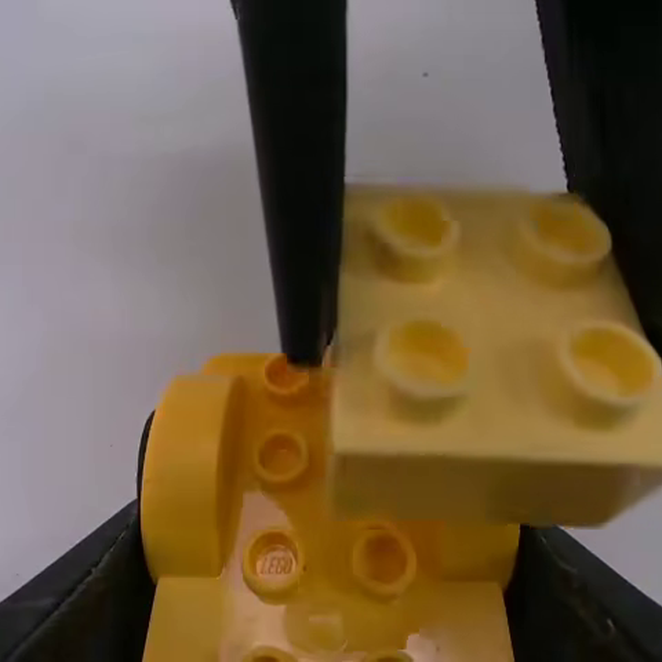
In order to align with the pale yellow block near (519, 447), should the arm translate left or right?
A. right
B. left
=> A
